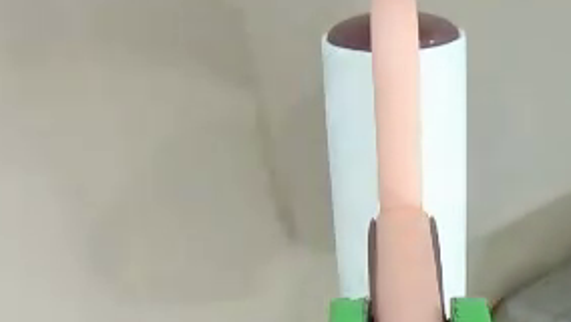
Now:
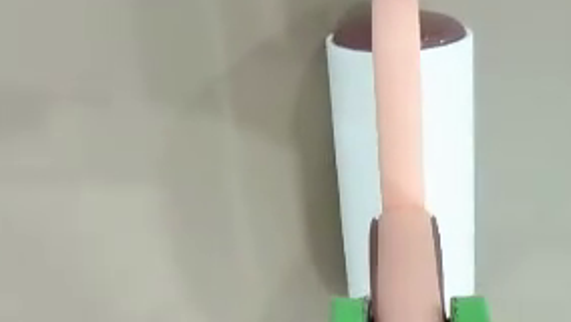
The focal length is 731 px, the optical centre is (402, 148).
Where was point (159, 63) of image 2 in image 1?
out of view
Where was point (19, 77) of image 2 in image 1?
out of view
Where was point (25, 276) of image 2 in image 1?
out of view
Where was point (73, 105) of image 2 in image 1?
out of view
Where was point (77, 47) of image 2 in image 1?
out of view
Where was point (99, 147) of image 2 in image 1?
out of view
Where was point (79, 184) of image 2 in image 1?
out of view
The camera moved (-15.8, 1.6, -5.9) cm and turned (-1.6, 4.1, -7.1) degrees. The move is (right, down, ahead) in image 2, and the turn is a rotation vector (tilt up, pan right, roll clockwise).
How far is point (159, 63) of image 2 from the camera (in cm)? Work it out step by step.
Same point in image 1: out of view, so can't triangulate
Estimated depth ≈ 20.1 cm
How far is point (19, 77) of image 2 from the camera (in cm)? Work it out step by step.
Same point in image 1: out of view, so can't triangulate
Estimated depth ≈ 17.6 cm
